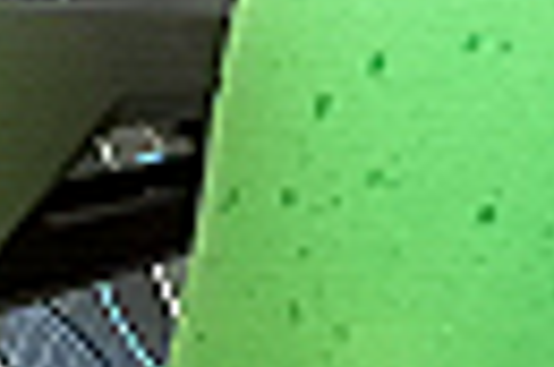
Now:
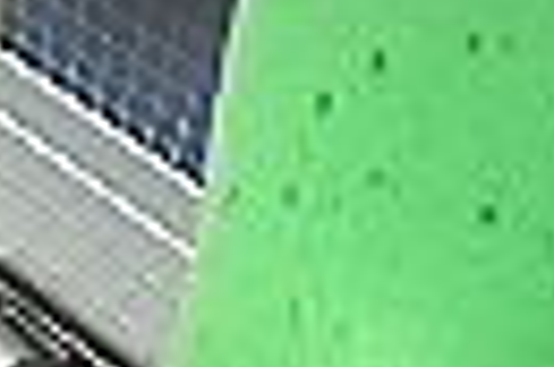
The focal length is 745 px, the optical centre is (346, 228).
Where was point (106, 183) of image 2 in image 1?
out of view
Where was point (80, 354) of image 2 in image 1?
out of view
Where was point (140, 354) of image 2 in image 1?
out of view
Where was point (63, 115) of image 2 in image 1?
out of view
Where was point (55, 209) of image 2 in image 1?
out of view
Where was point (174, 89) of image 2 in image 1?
out of view
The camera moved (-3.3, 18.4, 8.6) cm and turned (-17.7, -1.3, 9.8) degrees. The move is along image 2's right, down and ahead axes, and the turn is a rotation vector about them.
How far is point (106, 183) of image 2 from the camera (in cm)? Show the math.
In image 1: out of view, so can't triangulate
Depth ~ 111.1 cm
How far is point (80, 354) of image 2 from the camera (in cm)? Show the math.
In image 1: out of view, so can't triangulate
Depth ~ 91.7 cm
